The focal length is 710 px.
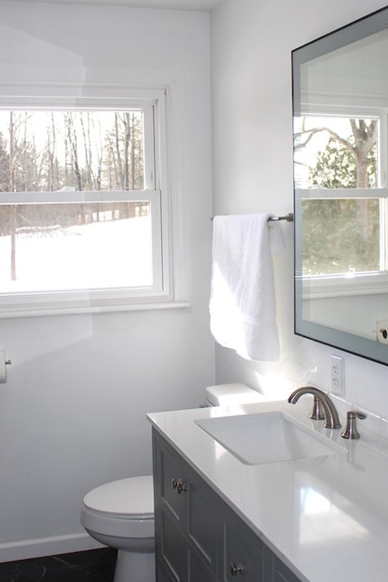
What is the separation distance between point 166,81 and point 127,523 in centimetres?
184

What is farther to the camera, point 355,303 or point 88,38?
point 88,38

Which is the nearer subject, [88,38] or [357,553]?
[357,553]

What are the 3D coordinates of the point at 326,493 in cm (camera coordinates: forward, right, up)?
(162, 30, -46)

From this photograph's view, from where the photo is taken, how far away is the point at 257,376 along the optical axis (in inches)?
112

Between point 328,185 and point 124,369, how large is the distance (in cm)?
141

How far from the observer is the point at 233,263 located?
2.68m

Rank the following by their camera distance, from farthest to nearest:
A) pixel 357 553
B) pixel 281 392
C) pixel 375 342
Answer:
pixel 281 392 > pixel 375 342 > pixel 357 553

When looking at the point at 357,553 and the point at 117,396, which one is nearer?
the point at 357,553

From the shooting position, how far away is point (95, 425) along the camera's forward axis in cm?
317

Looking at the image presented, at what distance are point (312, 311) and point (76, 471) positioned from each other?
4.74 ft

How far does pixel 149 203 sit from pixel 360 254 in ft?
4.60

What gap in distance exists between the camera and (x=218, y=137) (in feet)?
10.3

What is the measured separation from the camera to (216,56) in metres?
3.10

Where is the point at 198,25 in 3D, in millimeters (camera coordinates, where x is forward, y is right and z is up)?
(3140, 18, 1173)

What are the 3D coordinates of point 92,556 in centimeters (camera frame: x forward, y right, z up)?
(313, -45, -117)

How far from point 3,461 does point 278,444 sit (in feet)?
4.48

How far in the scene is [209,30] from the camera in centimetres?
316

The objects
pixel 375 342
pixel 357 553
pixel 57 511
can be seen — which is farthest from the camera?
pixel 57 511

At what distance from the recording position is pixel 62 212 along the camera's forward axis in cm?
311

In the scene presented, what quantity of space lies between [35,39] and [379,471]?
2.21m

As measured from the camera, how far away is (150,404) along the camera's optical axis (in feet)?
10.6

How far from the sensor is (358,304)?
203 cm
